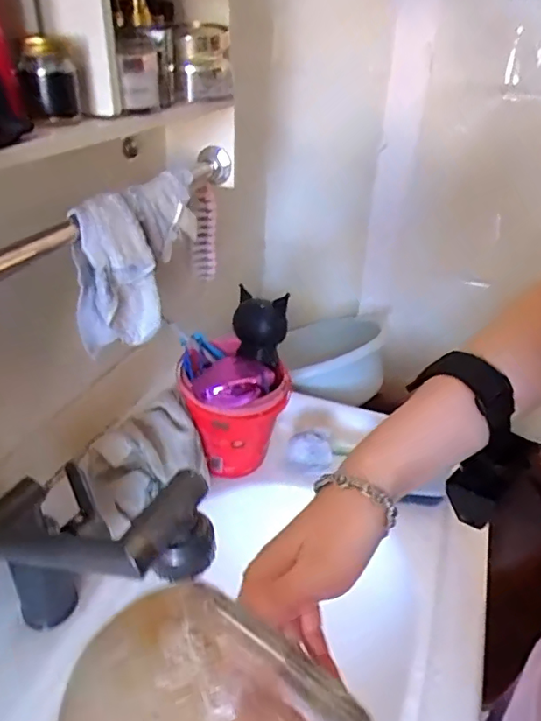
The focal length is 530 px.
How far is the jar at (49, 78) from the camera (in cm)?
36.7
